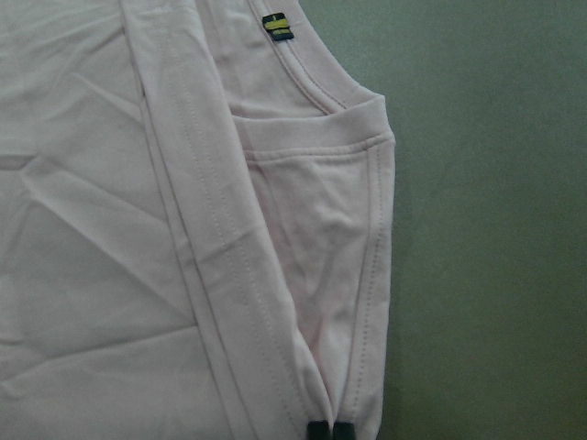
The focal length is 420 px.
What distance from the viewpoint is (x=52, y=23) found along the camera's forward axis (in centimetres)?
21.7

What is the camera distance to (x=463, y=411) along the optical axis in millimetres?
158

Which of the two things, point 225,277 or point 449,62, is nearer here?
point 225,277

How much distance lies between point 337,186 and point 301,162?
0.78 inches

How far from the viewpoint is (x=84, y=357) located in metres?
0.166

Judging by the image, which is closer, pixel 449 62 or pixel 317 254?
pixel 317 254

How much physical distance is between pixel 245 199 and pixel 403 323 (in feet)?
0.274

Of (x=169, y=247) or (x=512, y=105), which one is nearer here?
(x=169, y=247)

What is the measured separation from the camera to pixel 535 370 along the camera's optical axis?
0.532 feet

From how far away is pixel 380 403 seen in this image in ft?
0.519

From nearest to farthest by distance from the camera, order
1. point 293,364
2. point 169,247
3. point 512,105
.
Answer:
1. point 293,364
2. point 169,247
3. point 512,105

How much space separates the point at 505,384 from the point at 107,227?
0.173 metres

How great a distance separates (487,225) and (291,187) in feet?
0.281

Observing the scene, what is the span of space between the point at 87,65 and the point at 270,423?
185 millimetres

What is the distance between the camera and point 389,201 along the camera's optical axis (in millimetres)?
184

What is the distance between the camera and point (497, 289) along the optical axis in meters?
0.172

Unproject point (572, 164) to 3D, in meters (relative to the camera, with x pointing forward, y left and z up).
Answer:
(0.190, -0.125, 0.024)

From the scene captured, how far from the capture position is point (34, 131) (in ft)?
0.648

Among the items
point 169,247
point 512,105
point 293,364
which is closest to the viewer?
point 293,364

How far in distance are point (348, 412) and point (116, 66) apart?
0.189 metres

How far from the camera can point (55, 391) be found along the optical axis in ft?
0.530

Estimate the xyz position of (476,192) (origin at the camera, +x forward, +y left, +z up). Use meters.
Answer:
(0.187, -0.080, 0.012)

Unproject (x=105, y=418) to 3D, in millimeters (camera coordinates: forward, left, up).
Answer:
(158, 71, -75)
